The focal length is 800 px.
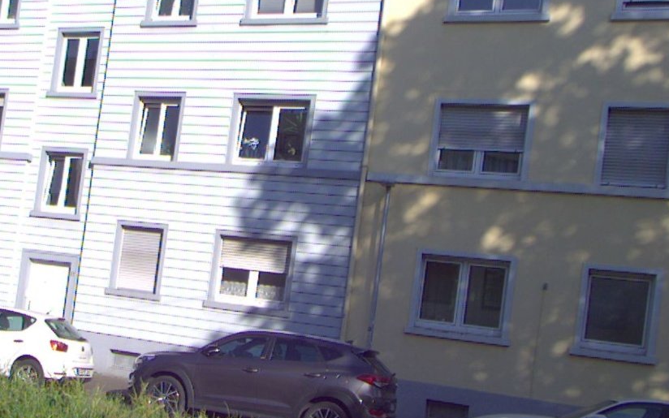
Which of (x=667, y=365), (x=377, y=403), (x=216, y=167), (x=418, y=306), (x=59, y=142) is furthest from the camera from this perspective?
(x=59, y=142)

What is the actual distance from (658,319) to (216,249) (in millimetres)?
8561

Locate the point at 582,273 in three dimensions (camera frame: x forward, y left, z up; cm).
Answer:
(1587, -448, -122)

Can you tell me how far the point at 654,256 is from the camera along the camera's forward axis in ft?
51.5

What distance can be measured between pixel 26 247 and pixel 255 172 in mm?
5993

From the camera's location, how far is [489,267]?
1642cm

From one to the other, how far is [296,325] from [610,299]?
19.3ft

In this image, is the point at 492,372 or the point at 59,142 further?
the point at 59,142

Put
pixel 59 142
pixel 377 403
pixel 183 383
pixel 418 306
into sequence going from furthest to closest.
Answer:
1. pixel 59 142
2. pixel 418 306
3. pixel 183 383
4. pixel 377 403

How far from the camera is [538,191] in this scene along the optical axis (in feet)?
53.3

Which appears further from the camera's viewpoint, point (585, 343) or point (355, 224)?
point (355, 224)

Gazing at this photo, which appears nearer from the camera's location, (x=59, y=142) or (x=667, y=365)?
(x=667, y=365)

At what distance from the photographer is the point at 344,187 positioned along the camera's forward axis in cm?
1706

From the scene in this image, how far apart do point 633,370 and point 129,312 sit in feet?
33.2

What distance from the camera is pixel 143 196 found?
17981 mm

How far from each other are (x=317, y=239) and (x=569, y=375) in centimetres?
541

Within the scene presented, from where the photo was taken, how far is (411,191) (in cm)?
1680

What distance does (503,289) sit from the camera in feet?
54.2

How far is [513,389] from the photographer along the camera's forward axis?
51.6ft

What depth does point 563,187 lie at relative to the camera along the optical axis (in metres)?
16.2

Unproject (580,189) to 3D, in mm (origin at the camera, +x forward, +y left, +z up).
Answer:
(16133, -4455, 288)

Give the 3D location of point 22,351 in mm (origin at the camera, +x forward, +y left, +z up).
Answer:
(13171, 5420, -2335)

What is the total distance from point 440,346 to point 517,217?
2.77 m
